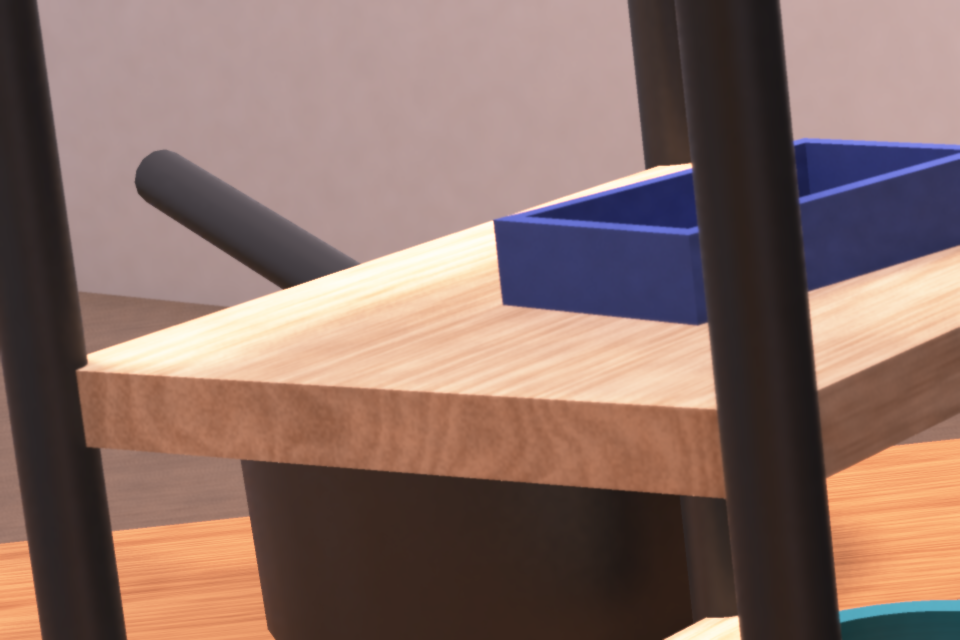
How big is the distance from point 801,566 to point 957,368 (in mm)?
78

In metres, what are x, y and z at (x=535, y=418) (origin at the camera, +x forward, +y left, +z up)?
(0.653, -0.011, -0.020)

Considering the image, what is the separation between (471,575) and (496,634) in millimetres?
20

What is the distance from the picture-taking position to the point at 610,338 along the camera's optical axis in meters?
0.700

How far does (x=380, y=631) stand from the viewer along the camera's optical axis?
0.989 meters

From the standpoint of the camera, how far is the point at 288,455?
697 millimetres

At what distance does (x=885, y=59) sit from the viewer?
12.719ft

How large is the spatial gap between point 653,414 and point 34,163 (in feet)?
0.542

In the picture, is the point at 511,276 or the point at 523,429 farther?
the point at 511,276

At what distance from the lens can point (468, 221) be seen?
14.693 ft

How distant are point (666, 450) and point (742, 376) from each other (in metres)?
0.033

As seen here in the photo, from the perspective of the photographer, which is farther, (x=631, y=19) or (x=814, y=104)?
(x=814, y=104)

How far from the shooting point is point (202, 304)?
16.259 feet

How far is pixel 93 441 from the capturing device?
2.407 feet

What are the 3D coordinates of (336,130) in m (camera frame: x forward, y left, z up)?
(4.641, 0.202, 0.267)

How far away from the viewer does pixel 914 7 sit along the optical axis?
3.828 m

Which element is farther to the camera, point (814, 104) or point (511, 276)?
point (814, 104)
